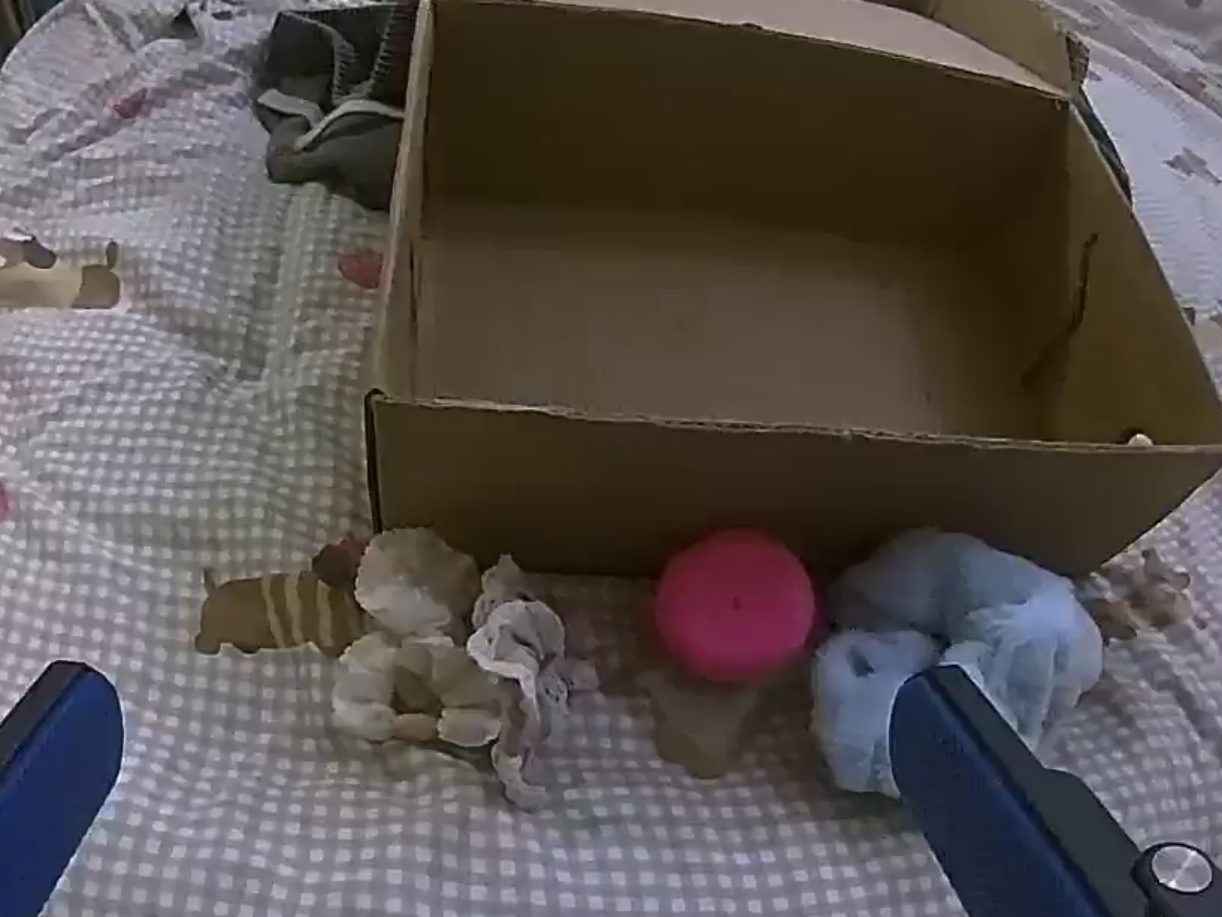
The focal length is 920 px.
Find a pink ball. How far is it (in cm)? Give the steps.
Location: (735, 598)
Opposite edges: (663, 645), (807, 572)
Size in pixels = sqrt((807 - 663)^2 + (645 - 572)^2) = 161 px
Real size ≈ 4.8 cm
Distance = focal length * real size / size in pixels = 920 * 4.8 / 161 = 27.4 cm
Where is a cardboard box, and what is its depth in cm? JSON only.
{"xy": [759, 220], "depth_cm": 40.7}
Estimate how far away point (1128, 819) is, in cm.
21.5
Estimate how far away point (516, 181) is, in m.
0.392
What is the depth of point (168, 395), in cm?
34.1
